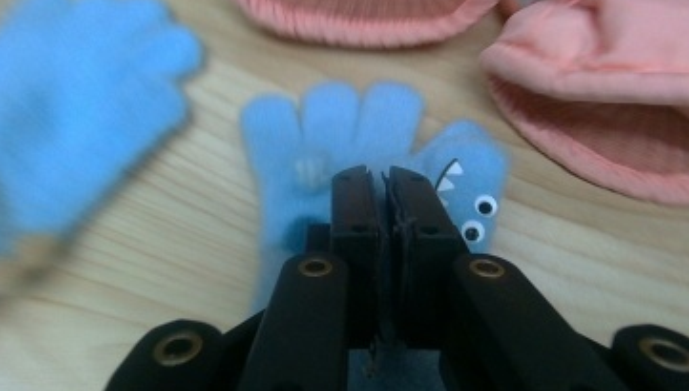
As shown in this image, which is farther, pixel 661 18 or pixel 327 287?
pixel 661 18

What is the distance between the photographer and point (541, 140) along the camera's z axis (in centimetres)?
14.3

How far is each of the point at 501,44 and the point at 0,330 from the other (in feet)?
0.540

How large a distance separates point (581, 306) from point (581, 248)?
18mm

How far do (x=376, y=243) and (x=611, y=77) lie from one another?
0.273ft

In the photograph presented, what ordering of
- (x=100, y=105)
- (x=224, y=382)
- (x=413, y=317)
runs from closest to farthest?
(x=224, y=382) → (x=413, y=317) → (x=100, y=105)

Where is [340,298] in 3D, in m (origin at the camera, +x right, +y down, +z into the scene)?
(-0.001, 0.016, 0.063)

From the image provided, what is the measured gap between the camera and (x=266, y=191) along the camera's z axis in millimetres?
112

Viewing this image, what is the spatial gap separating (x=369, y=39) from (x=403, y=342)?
0.360 feet

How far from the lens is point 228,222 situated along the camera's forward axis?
0.126 metres

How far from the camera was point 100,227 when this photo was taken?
0.122 m

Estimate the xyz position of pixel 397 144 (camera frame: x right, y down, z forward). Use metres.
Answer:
(0.015, -0.015, 0.121)

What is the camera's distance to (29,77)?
0.129 metres

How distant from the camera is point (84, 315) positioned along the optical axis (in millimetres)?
111

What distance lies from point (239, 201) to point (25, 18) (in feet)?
0.358

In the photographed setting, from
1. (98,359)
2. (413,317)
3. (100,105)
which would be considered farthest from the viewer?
(100,105)

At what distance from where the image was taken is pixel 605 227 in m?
0.136

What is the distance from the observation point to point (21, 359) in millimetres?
105

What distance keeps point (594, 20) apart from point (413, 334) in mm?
105

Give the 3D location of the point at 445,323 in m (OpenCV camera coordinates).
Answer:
(0.018, 0.023, 0.076)

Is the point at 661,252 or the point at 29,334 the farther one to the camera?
the point at 661,252

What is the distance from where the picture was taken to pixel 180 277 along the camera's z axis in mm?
118

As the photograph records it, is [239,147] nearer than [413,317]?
No
